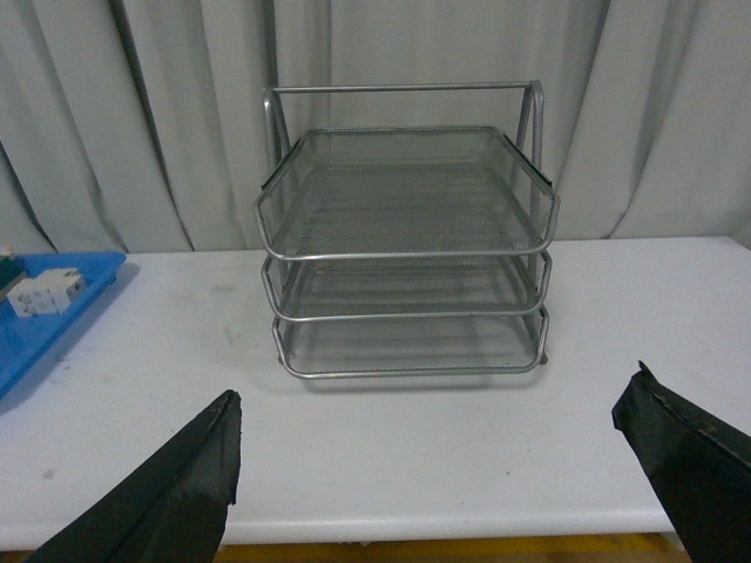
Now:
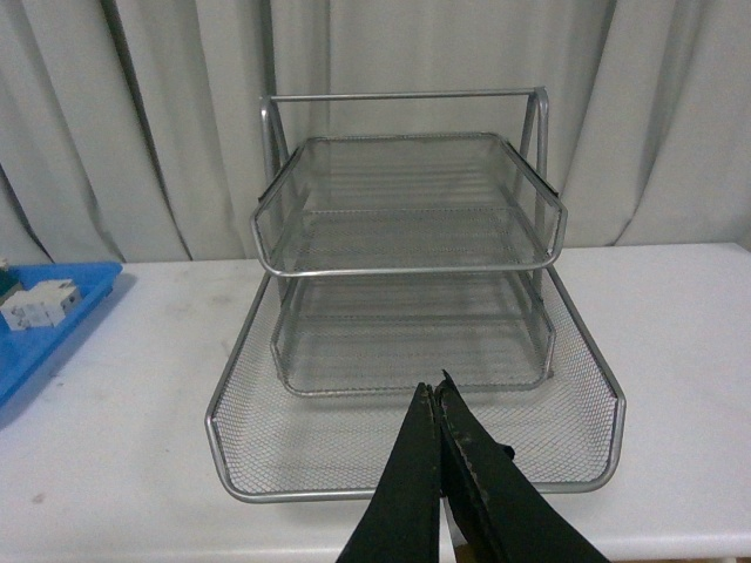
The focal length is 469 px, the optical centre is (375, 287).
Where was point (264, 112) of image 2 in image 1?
[267, 103]
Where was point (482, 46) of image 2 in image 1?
[480, 40]
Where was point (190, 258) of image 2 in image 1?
[192, 249]
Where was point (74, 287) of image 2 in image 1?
[79, 276]
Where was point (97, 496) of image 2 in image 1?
[106, 473]
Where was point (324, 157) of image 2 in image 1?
[324, 149]
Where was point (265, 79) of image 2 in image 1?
[268, 71]
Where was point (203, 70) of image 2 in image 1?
[207, 63]
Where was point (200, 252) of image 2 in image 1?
[202, 243]
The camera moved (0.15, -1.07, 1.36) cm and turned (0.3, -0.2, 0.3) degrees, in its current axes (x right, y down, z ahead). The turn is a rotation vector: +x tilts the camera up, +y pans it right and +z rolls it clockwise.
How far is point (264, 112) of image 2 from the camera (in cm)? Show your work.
Match in image 1: (267, 103)
Lens distortion: small
Corrected for the turn = (267, 103) rotated by (-0.3, 0.2, -0.3) degrees = (268, 107)
Parallax in y = 107 - 112 = -5 px, too small to triangulate
Estimated depth ~ 49.6 cm
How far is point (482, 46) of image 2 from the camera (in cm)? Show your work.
Match in image 1: (480, 40)
Lens distortion: small
Corrected for the turn = (480, 40) rotated by (-0.3, 0.2, -0.3) degrees = (480, 42)
Parallax in y = 42 - 46 = -4 px, too small to triangulate
Estimated depth ~ 56.1 cm
